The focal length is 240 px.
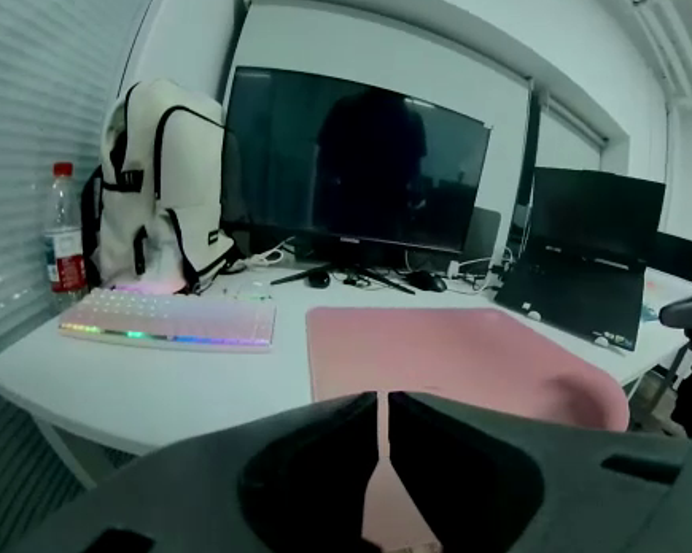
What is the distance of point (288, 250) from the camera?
661mm

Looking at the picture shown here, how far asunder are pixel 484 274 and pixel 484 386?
59.5 cm

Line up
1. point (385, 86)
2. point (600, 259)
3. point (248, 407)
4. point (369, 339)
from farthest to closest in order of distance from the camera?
point (385, 86) → point (600, 259) → point (369, 339) → point (248, 407)

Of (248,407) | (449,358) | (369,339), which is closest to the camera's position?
(248,407)

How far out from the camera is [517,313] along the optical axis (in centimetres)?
49.5

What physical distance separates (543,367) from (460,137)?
0.531 meters

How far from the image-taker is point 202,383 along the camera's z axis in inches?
8.76

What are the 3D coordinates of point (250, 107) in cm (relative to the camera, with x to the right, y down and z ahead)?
(-21.3, -35.7, 44.3)

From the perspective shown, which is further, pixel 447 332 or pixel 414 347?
pixel 447 332

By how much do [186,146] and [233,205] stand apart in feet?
0.571

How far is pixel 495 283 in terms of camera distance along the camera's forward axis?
67.2 centimetres

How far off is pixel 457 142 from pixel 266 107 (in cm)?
44.3

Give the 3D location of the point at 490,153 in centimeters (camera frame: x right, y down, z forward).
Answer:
(61.9, -55.0, 86.6)

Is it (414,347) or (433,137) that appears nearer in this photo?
(414,347)

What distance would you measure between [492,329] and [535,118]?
4.119 feet

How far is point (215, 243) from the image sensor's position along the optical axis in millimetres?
484

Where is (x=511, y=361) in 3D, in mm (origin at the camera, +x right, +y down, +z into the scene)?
(242, 129, 294)

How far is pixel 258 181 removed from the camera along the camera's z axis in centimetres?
50.2

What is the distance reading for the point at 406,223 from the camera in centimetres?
56.3

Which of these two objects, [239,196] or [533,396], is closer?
[533,396]

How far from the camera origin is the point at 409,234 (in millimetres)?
574

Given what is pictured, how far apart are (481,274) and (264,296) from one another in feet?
2.223

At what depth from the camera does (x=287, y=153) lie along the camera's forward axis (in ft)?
1.594
